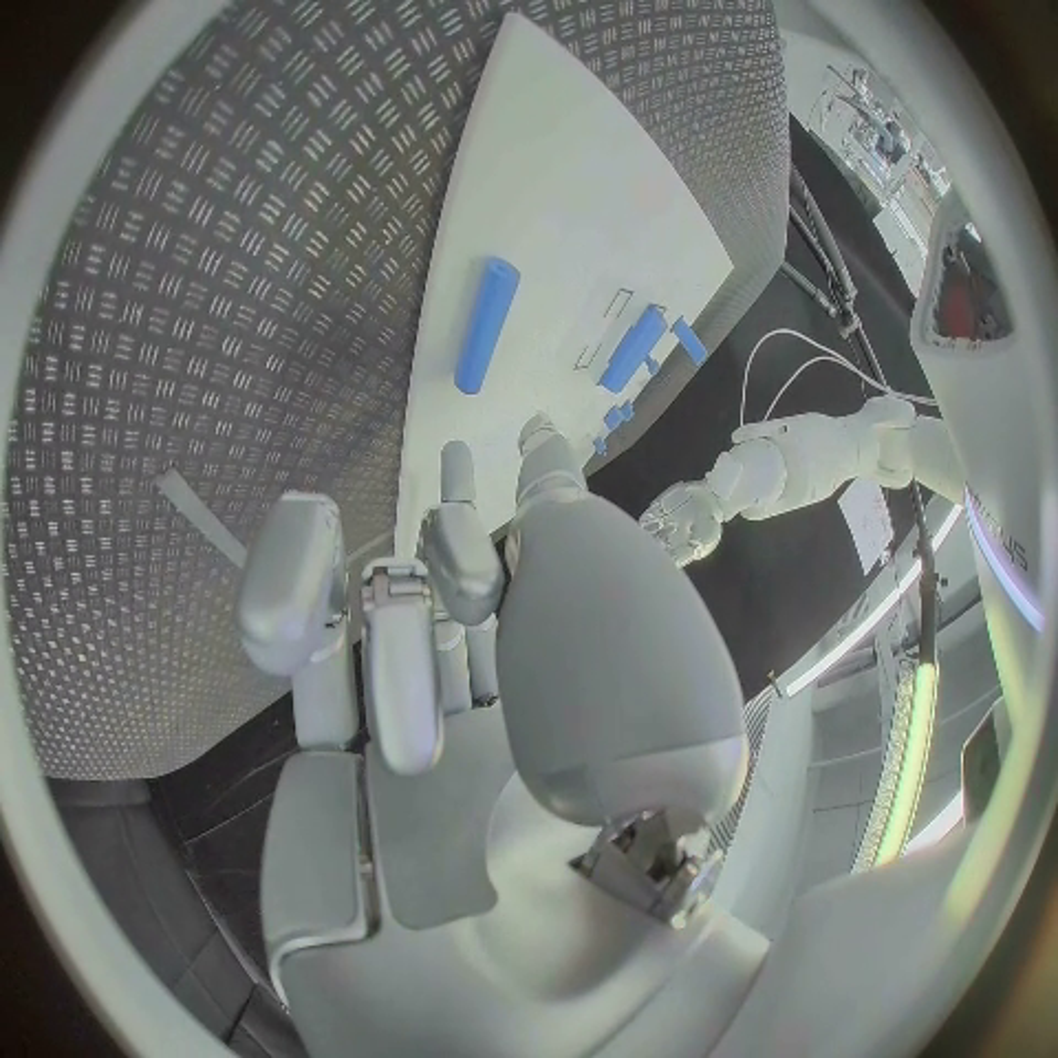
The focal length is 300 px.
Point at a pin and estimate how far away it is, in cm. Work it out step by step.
Position in the image: (488, 325)
Opposite edges: (468, 393), (506, 260)
Size in pixels = √((506 − 468)² + (393 − 260)²) = 138 px
Actual size ≈ 5.3 cm
Distance = focal length × actual size / size in pixels = 300 × 5.3 / 138 = 11.5 cm
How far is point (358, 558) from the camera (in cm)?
21.8
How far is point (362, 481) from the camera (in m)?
0.16
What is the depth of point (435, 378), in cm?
13.7
